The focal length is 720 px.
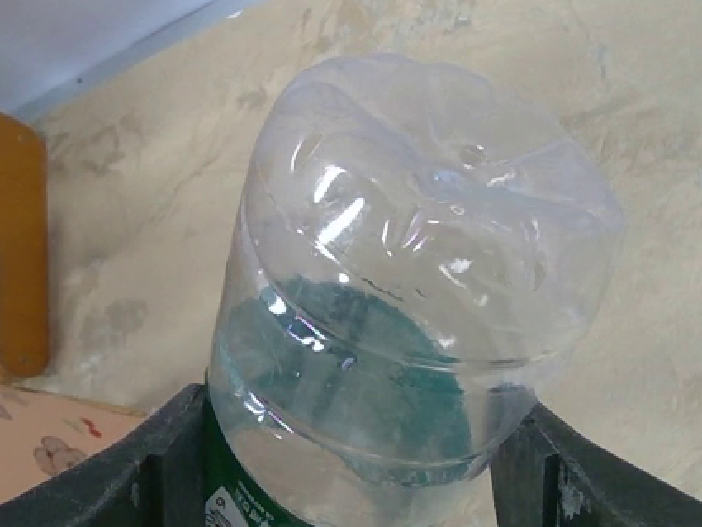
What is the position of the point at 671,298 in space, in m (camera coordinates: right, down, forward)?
(0.146, 0.016, 0.322)

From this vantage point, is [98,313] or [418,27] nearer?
[418,27]

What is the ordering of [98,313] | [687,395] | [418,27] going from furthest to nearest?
[98,313] → [418,27] → [687,395]

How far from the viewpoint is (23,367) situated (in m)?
0.476

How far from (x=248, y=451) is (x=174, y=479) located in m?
0.018

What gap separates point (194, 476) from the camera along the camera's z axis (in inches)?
4.62

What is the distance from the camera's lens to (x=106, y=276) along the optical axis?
0.489 metres

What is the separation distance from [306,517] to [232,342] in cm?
3.3

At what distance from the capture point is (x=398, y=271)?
0.117m

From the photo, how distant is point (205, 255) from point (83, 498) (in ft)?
1.228

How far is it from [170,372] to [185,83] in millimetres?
198

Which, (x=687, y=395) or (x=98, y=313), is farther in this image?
(x=98, y=313)

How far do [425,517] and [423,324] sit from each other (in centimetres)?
3.6

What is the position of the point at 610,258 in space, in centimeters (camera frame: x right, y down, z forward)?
(12.1, -0.2, 33.2)

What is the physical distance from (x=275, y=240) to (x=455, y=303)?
0.103ft

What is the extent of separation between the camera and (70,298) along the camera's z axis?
1.645 feet

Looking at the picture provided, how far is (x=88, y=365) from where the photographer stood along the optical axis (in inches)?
18.77

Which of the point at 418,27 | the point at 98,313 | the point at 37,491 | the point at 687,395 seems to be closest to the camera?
the point at 37,491

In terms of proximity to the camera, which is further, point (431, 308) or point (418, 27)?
point (418, 27)

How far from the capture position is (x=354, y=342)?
11.4 centimetres

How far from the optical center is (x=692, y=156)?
1.095 ft

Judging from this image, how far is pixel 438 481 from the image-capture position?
120mm

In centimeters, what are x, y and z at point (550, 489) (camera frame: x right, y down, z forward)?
(2.7, 3.1, 9.4)
